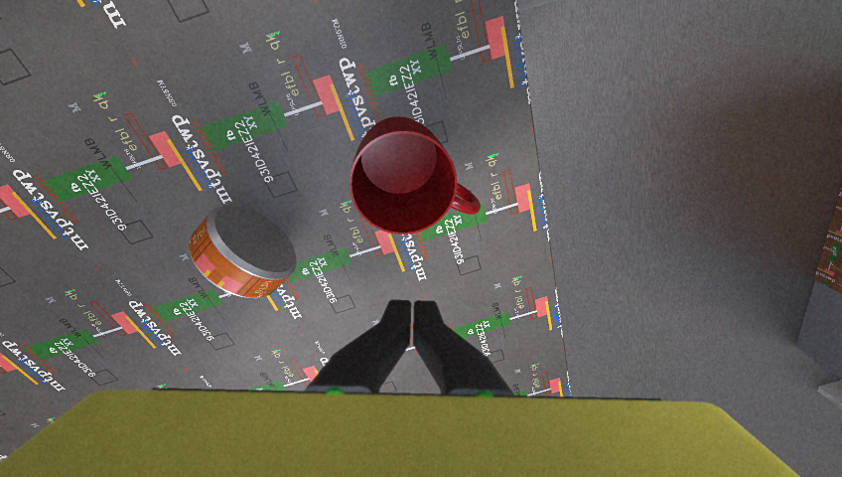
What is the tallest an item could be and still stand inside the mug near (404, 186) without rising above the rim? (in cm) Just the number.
7.9

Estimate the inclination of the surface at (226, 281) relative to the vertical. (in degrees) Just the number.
88

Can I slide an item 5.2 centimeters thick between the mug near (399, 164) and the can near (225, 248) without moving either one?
Yes

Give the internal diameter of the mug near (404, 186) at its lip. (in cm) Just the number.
7.5

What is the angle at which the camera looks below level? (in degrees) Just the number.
62

